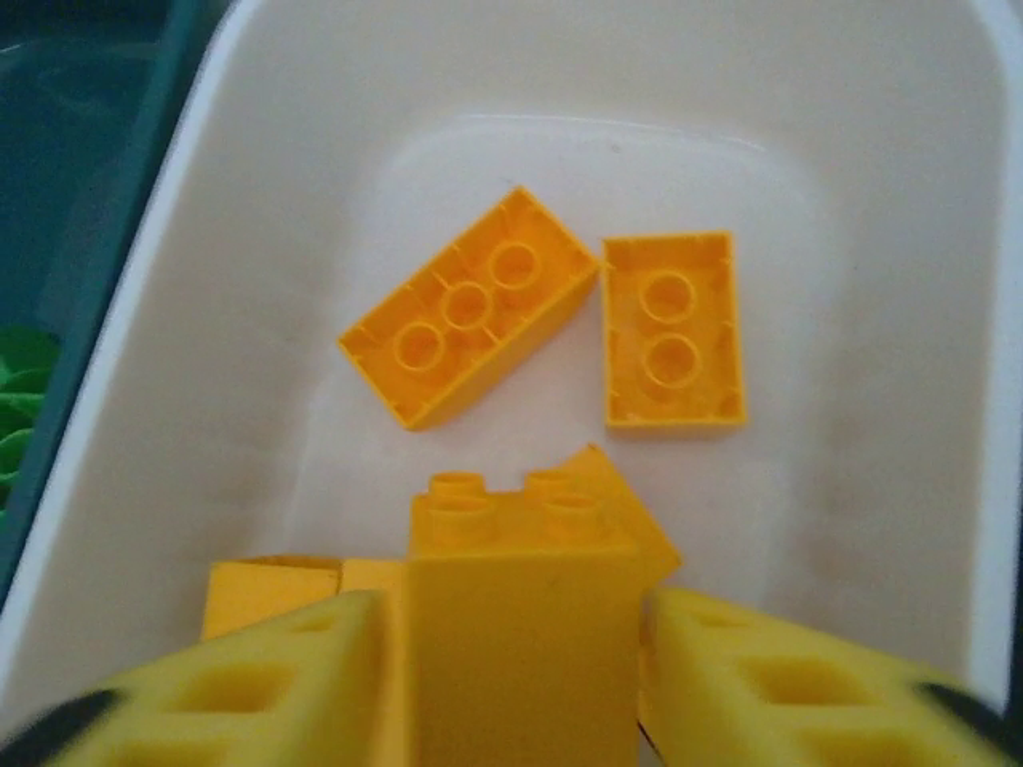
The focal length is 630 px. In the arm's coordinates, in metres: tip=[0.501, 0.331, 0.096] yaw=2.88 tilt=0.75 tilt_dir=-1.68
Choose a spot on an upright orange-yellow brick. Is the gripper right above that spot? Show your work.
Upright orange-yellow brick: at (520, 639)
Where the gripper would land: (514, 622)
Gap right in the picture: about 0.002 m
Gap up in the picture: about -0.001 m
Picture right, in the arm's axes = (cos(yaw), sin(yaw)) = (cos(2.88), sin(2.88)) = (-0.966, 0.259)
Picture up, in the arm's axes = (-sin(yaw), cos(yaw)) = (-0.259, -0.966)
Move = gap right * picture right + gap up * picture up = 0.002 * (-0.966, 0.259) + (-0.001) * (-0.259, -0.966) = (-0.002, 0.001) m
New position = tip + move = (0.501, 0.331) + (-0.002, 0.001) = (0.499, 0.332) m
Length of the move = sqrt((-0.002)^2 + 0.001^2) = 0.002 m
Lined up (within 0.02 m)? 0.002 < 0.02, so yes
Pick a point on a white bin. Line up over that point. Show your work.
White bin: at (833, 112)
Where the gripper would land: (514, 622)
Gap right in the picture: about 0.071 m
Gap up in the picture: about 0.108 m
Picture right, in the arm's axes = (cos(yaw), sin(yaw)) = (cos(2.88), sin(2.88)) = (-0.966, 0.259)
Picture up, in the arm's axes = (-sin(yaw), cos(yaw)) = (-0.259, -0.966)
Move = gap right * picture right + gap up * picture up = 0.071 * (-0.966, 0.259) + 0.108 * (-0.259, -0.966) = (-0.097, -0.086) m
New position = tip + move = (0.501, 0.331) + (-0.097, -0.086) = (0.404, 0.245) m
Length of the move = sqrt((-0.097)^2 + (-0.086)^2) = 0.130 m
Lined up before moving (within 0.02 m)? 0.130 >= 0.02, so no
